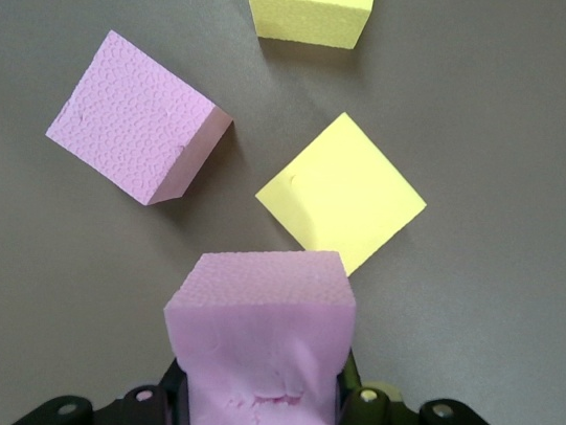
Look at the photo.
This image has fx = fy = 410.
lens-to-spot at pixel 548,320 distance:
27 cm
depth at the spot at pixel 536,192:
26 cm
proximity winner the spot at pixel 280,404 vs the spot at pixel 388,348:
the spot at pixel 280,404
nearer of the spot at pixel 376,242 and the spot at pixel 156,325:
the spot at pixel 376,242
lens-to-spot at pixel 143,217 distance:
26 cm
Distance (the spot at pixel 548,320, the spot at pixel 388,348):
11 cm
